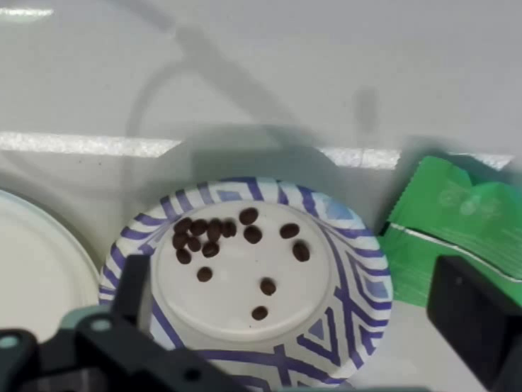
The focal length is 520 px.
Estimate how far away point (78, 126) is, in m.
0.26
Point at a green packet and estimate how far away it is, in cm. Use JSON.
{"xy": [462, 215], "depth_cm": 25.4}
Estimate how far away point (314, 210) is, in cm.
23.5
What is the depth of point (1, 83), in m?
0.25
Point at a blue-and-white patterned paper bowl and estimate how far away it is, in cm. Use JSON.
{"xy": [304, 346], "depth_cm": 30.3}
